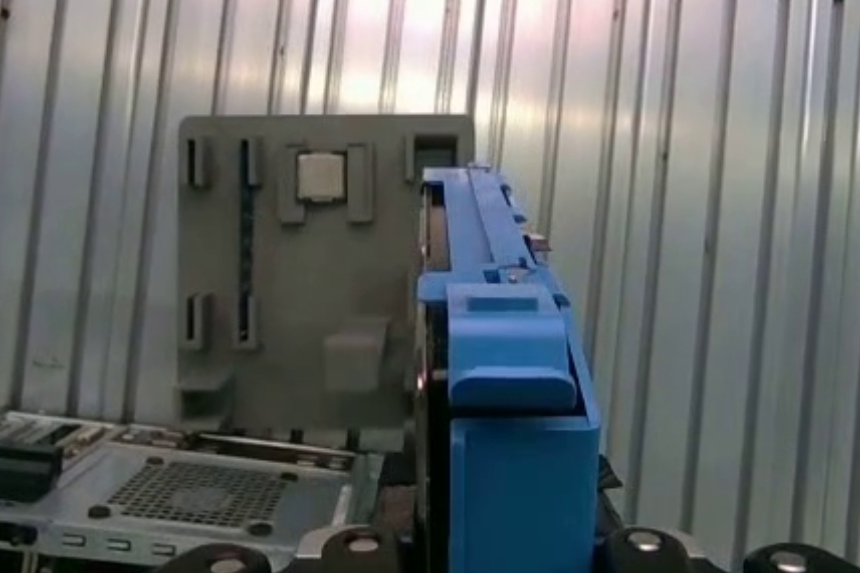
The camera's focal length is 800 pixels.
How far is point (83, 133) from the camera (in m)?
0.566
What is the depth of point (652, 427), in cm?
56.3
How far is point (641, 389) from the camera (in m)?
0.565
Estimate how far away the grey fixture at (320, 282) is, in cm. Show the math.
Physical size ~ 22.8 cm
Edges: (314, 441), (328, 115)
Size in the image = sqrt((328 - 314)**2 + (441 - 115)**2) = 326 px
Distance from the camera = focal length * physical size / size in the image = 800 * 22.8 / 326 = 56.0 cm
